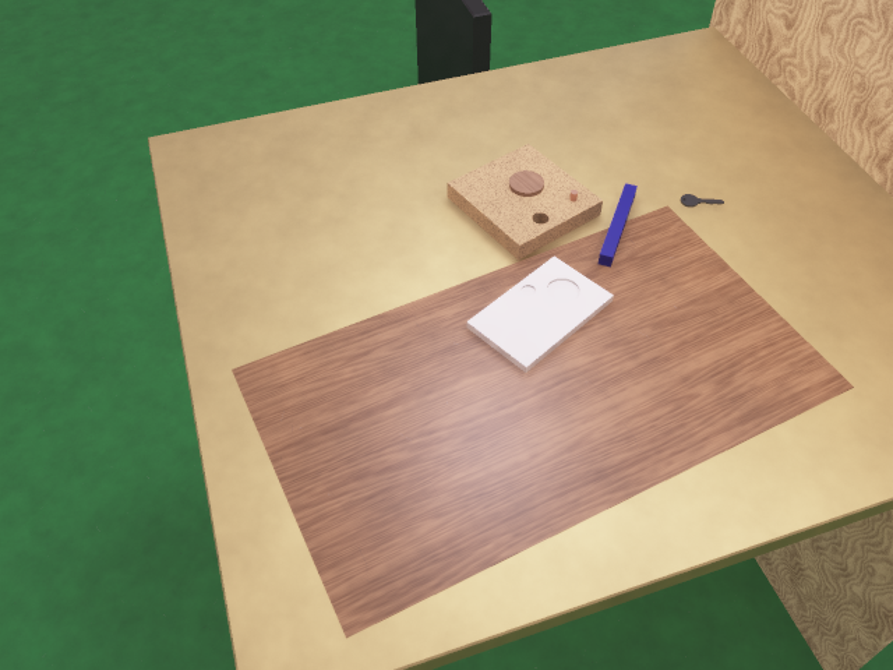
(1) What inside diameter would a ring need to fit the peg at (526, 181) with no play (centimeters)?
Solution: 4.5
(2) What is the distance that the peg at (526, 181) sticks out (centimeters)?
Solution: 0.6
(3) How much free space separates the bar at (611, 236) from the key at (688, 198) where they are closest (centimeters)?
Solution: 5.9
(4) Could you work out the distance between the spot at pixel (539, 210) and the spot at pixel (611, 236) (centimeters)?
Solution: 9.7
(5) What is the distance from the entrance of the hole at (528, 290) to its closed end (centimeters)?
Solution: 0.3
